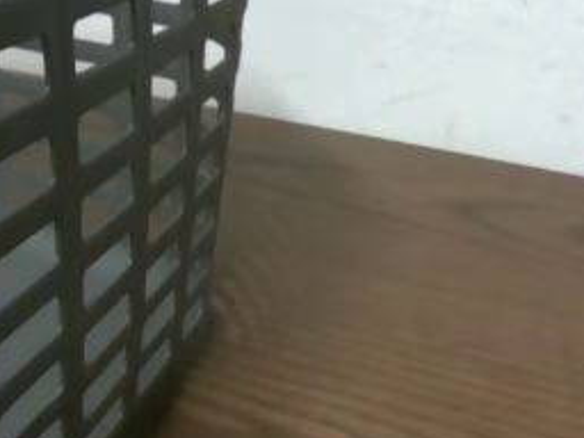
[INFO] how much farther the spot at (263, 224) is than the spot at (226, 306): 7.9 centimeters.
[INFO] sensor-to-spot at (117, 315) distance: 25.4 centimeters.
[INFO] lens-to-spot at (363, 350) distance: 37.9 centimeters.
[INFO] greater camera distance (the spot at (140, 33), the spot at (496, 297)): The spot at (496, 297).
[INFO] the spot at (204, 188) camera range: 28.1 centimeters.
